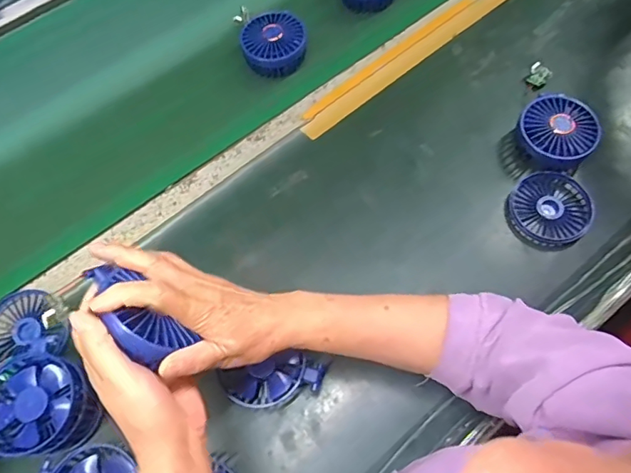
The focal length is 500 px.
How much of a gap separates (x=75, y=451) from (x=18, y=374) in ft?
0.309

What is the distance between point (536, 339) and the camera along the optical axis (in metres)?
0.380

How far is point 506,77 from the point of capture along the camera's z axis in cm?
65.8

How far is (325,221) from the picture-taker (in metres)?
0.596

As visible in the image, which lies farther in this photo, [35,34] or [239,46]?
[35,34]

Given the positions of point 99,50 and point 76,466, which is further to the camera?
point 99,50

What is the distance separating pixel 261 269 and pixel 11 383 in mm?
274

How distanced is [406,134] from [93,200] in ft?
1.421

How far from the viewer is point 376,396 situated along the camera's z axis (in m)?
0.503

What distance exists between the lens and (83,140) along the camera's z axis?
26.38 inches

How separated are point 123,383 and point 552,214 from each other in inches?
18.86

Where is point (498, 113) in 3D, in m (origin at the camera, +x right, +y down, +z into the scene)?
(0.237, -0.159, 0.642)

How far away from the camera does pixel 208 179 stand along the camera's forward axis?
0.609m

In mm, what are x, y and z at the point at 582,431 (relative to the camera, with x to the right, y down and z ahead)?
(158, 116, 295)

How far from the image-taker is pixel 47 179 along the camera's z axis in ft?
2.196

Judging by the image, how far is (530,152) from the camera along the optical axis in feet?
1.891

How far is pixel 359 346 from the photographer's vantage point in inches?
17.12

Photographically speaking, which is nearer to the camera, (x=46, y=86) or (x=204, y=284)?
(x=204, y=284)

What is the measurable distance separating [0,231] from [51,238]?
0.198 feet

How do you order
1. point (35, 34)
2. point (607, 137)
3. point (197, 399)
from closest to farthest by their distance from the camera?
point (197, 399) < point (607, 137) < point (35, 34)

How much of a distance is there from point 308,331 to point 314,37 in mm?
508

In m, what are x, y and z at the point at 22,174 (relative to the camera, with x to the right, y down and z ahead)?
(-0.390, -0.082, 0.660)

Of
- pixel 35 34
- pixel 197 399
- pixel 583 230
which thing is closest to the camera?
pixel 197 399
